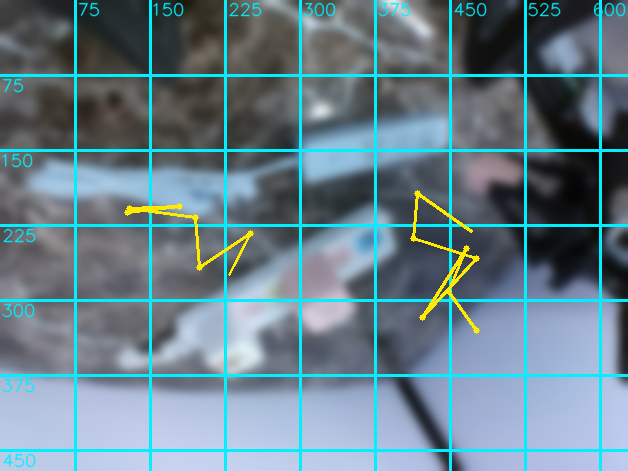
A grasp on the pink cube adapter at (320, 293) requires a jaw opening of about 5.7 cm.
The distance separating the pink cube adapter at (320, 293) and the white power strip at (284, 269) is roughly 6.1 cm.
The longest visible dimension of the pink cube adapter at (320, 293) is 8.0 cm.
